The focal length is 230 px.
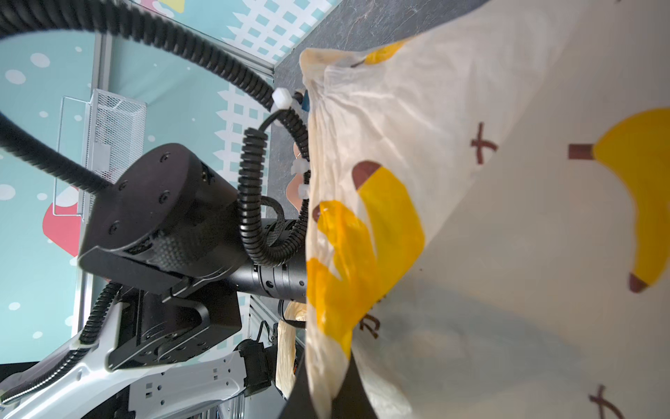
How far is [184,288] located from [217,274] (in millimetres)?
28

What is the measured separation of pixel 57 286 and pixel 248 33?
0.762 metres

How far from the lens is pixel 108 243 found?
11.9 centimetres

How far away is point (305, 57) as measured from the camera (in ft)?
0.242

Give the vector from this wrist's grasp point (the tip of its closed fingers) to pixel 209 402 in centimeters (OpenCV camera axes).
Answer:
(-19.9, 26.6, 29.9)

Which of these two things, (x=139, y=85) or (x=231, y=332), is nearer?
(x=231, y=332)

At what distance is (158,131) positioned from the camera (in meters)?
0.650

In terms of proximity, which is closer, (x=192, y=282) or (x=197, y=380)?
(x=192, y=282)

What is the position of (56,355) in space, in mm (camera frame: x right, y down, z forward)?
(-272, 144, 233)

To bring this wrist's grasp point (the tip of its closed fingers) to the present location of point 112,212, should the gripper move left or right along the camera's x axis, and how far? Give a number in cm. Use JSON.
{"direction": "left", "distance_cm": 11.8}

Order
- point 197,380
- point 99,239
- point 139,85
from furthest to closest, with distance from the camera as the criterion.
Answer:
1. point 139,85
2. point 197,380
3. point 99,239

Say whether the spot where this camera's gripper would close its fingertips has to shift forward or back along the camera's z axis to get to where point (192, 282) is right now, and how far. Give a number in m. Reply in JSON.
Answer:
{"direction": "forward", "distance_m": 0.059}

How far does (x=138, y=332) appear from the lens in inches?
7.30

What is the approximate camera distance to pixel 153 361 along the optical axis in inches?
7.83

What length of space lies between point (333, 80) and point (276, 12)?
68.7cm

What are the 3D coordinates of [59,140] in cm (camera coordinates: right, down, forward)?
(-61.9, -13.0, 53.7)

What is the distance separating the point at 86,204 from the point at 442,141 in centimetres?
72.8

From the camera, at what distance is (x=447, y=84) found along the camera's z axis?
57 millimetres

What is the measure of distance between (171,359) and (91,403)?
0.107m

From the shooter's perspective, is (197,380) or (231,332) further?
(197,380)

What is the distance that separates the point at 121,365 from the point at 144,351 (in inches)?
1.23

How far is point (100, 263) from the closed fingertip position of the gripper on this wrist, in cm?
13.0

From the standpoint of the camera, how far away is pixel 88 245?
124mm

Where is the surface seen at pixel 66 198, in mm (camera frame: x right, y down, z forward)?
(-614, -6, 546)

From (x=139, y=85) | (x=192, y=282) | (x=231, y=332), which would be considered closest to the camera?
(x=192, y=282)

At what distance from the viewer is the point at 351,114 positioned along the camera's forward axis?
0.212 feet

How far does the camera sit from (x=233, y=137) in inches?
30.36
